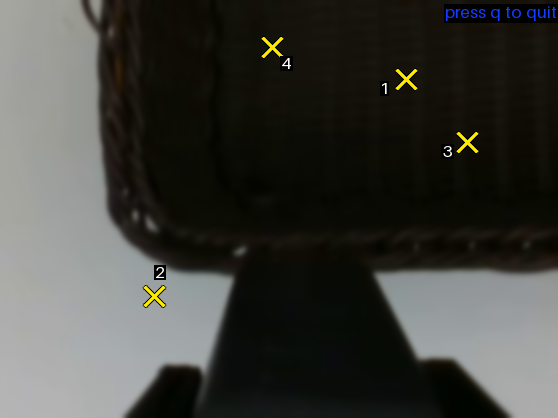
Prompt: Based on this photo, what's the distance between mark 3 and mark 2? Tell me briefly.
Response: approx 16.6 cm

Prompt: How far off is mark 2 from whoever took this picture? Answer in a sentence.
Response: Mark 2 sits about 34.1 cm away.

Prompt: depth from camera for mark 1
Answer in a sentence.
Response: Mark 1 sits about 34.1 cm away.

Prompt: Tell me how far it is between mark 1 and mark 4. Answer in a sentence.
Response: They're about 6.5 cm apart.

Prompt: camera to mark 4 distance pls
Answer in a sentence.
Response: The camera is 34.0 cm from mark 4.

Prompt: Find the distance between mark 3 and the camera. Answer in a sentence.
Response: I'd say 34.2 cm.

